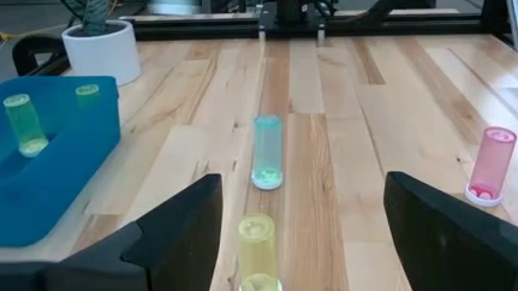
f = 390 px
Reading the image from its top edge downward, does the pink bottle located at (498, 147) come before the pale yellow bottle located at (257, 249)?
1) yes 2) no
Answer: 1) yes
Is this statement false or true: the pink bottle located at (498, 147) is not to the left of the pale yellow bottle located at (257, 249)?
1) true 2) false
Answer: 1) true
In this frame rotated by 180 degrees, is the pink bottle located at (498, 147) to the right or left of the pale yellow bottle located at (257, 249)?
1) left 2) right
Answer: 1) left
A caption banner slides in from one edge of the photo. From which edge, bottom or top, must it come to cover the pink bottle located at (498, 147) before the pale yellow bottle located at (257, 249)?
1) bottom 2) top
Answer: 2) top
